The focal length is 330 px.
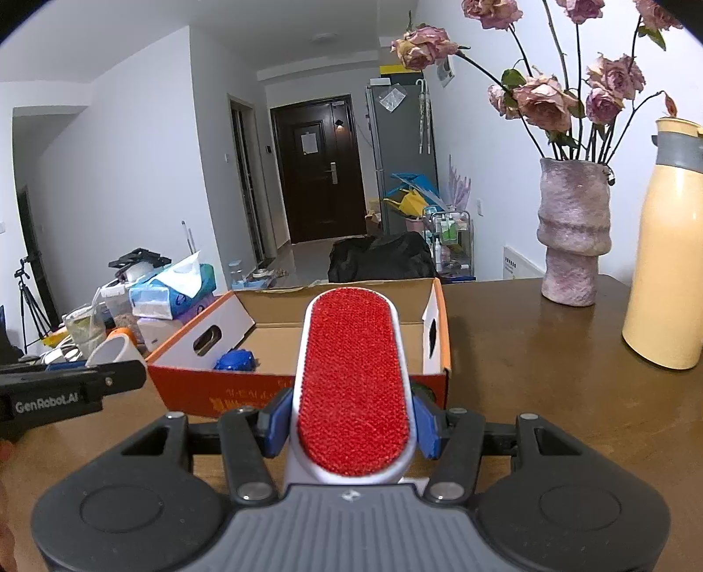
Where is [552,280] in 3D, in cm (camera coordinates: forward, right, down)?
(47.8, 33.8, -6.4)

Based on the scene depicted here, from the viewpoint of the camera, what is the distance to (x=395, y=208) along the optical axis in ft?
8.825

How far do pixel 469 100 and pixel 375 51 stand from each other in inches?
117.05

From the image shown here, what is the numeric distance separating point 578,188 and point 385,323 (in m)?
0.428

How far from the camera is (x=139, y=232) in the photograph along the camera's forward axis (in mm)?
2526

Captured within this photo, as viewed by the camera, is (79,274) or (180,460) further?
(79,274)

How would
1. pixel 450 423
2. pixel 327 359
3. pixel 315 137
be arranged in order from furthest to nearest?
pixel 315 137 > pixel 327 359 > pixel 450 423

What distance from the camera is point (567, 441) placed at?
69 mm

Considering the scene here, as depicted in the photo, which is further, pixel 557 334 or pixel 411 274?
pixel 411 274

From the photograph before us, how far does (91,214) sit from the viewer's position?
242.5 cm

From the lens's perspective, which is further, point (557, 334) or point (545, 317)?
point (545, 317)

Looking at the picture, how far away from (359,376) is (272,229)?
423.4 centimetres

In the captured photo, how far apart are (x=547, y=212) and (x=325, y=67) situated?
4.533 m

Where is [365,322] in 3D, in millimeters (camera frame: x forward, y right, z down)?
(162, 6, 2)

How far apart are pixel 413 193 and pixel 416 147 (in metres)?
0.568

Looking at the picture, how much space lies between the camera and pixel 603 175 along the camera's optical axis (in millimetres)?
349

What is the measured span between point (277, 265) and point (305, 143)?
189.6 centimetres

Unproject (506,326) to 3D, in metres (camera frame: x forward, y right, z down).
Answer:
(0.439, 0.224, 0.013)

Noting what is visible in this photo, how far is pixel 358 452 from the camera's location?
108 mm

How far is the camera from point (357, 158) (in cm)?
423.3

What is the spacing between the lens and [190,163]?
2307 millimetres

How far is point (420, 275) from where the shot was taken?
1.512m

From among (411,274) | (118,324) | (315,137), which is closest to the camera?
(118,324)
